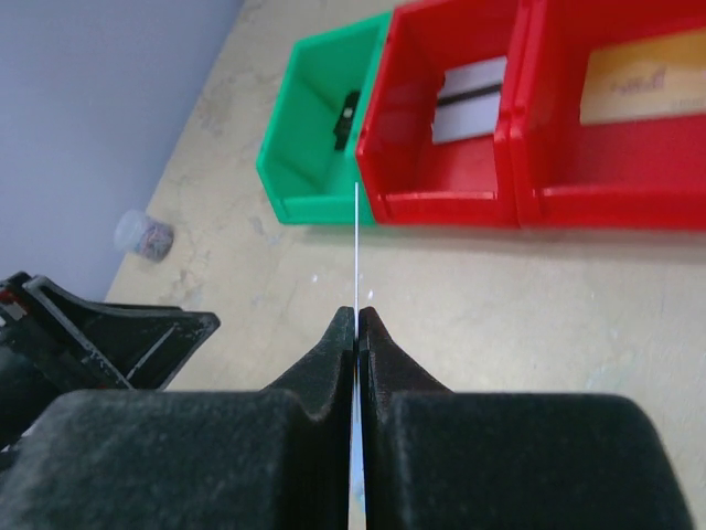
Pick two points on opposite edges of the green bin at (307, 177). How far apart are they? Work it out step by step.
Actual span ≈ 18.2 cm
Edges: (313, 223), (327, 32)
Span in pixels = sqrt((327 - 313)^2 + (223 - 32)^2) = 192 px
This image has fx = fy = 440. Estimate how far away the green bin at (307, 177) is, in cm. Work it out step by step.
Distance = focal length * actual span / span in pixels = 440 * 18.2 / 192 = 41.7 cm
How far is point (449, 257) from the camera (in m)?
0.35
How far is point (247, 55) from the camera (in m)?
0.66
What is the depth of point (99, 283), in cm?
69.3
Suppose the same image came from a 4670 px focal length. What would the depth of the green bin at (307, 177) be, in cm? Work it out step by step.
Distance = focal length * actual span / span in pixels = 4670 * 18.2 / 192 = 442.7 cm
